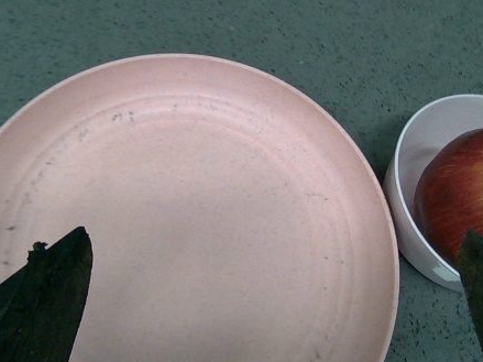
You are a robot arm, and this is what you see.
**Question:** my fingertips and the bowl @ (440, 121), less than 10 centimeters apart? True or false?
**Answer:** false

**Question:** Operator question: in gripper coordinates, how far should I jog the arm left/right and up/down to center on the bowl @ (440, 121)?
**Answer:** 11.6 centimeters right, then 4.1 centimeters down

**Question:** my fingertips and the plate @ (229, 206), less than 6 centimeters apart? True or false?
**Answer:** false

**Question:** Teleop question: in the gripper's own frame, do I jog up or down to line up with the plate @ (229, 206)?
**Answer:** down

